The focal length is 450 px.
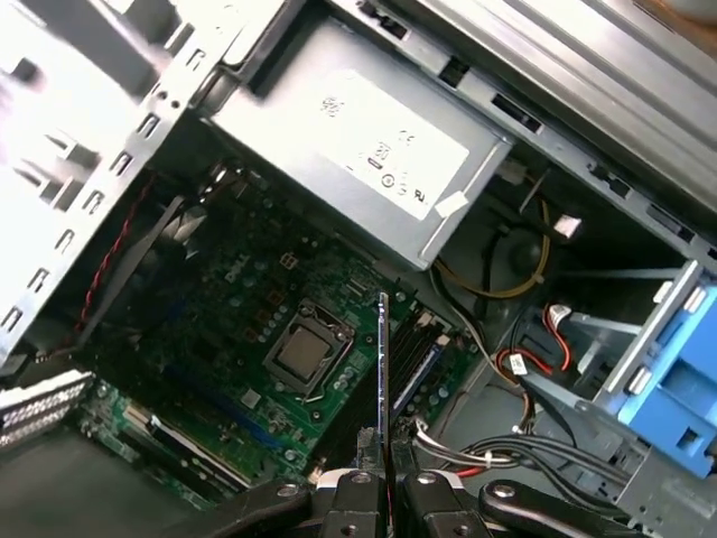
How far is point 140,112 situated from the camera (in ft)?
0.672

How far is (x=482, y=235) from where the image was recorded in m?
0.372

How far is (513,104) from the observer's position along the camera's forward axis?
0.694 ft

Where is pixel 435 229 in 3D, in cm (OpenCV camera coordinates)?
(3.9, -2.3, 22.0)

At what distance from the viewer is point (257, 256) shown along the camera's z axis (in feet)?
1.182

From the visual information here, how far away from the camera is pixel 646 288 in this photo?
245mm

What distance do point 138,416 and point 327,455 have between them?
151mm

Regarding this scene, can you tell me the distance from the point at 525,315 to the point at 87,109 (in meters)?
0.403

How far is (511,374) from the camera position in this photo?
1.114 feet

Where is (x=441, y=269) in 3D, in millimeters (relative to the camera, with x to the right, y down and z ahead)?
(65, -4, 340)

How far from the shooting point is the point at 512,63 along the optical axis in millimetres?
202

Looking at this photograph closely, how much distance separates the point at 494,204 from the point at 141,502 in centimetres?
36.5

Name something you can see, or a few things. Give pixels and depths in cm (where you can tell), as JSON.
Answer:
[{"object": "processor socket", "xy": [300, 356], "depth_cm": 35.4}, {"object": "ram", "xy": [383, 382]}]

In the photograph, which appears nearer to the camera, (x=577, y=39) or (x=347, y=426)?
(x=577, y=39)

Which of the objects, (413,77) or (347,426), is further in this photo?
(347,426)

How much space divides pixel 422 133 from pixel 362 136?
0.030 metres

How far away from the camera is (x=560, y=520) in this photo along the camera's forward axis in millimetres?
97

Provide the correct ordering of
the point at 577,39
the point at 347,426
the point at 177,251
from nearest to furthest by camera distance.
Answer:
the point at 577,39, the point at 177,251, the point at 347,426
